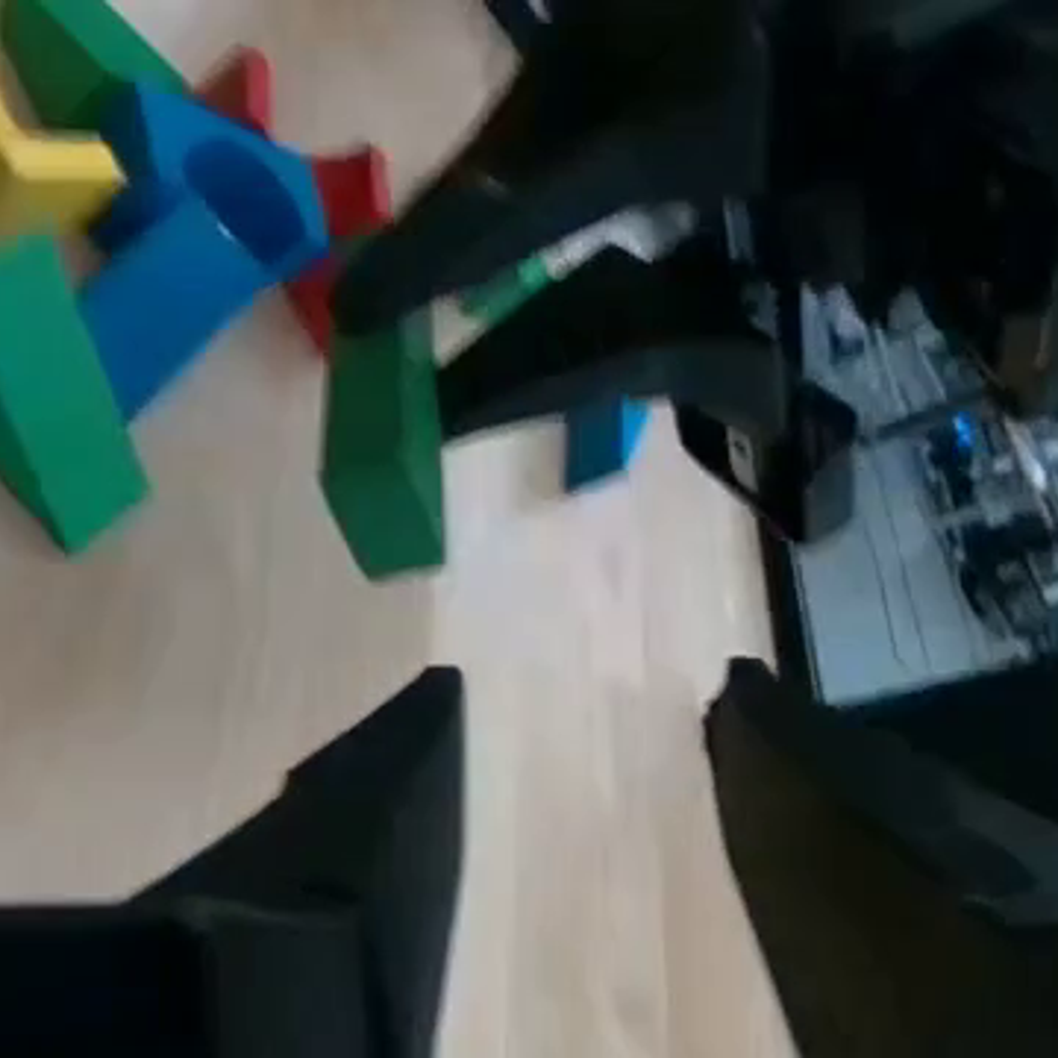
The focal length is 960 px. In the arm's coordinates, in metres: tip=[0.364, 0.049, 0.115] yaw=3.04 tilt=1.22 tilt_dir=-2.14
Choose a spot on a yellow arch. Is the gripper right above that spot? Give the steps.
Yellow arch: at (7, 180)
Spot straight below the gripper: (14, 890)
Offset right in the picture ≈ -0.059 m
Offset up in the picture ≈ 0.122 m
Picture right, in the arm's axes = (cos(yaw), sin(yaw)) = (cos(3.04), sin(3.04)) = (-0.995, 0.101)
Picture up, in the arm's axes = (-sin(yaw), cos(yaw)) = (-0.101, -0.995)
Move = offset right × picture right + offset up × picture up = -0.059 × (-0.995, 0.101) + 0.122 × (-0.101, -0.995) = (0.046, -0.127) m
Goal = tip + move = (0.364, 0.049) + (0.046, -0.127) = (0.410, -0.078) m
Length of the move = √(0.046² + (-0.127)²) = 0.135 m
Lined up (within 0.02 m)? 0.135 ≥ 0.02, so no
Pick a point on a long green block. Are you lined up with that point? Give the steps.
Long green block: at (380, 474)
Spot straight below the gripper: (14, 890)
Offset right in the picture ≈ -0.007 m (as if seen from straight overhead; perspective puts the point's pixel right of the landing spot)
Offset up in the picture ≈ 0.043 m
Picture right, in the arm's axes = (cos(yaw), sin(yaw)) = (cos(3.04), sin(3.04)) = (-0.995, 0.101)
Picture up, in the arm's axes = (-sin(yaw), cos(yaw)) = (-0.101, -0.995)
Move = offset right × picture right + offset up × picture up = -0.007 × (-0.995, 0.101) + 0.043 × (-0.101, -0.995) = (0.003, -0.043) m
Goal = tip + move = (0.364, 0.049) + (0.003, -0.043) = (0.367, 0.006) m
Length of the move = √(0.003² + (-0.043)²) = 0.043 m
Lined up (within 0.02 m)? 0.043 ≥ 0.02, so no
